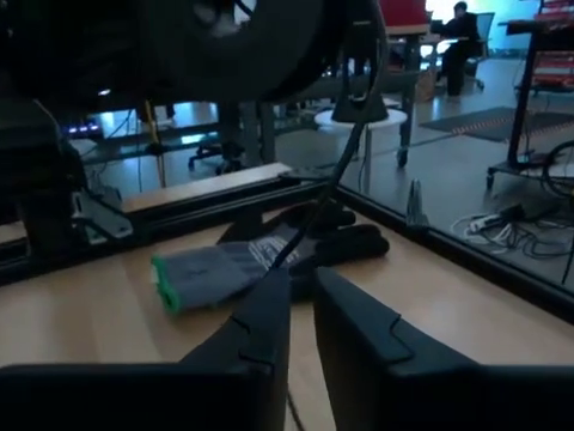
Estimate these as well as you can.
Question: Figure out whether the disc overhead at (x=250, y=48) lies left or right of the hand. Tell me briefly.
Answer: Left!

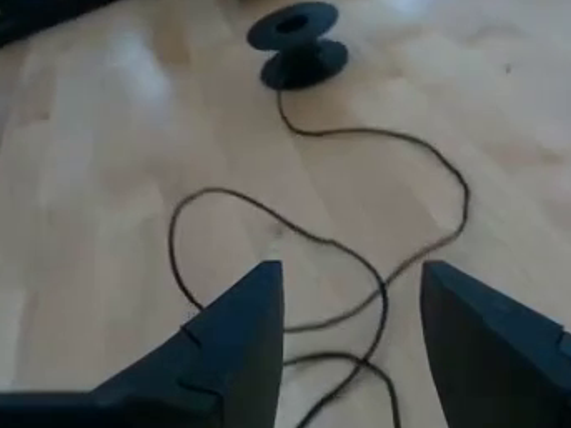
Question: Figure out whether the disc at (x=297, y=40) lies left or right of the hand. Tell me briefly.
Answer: Left!

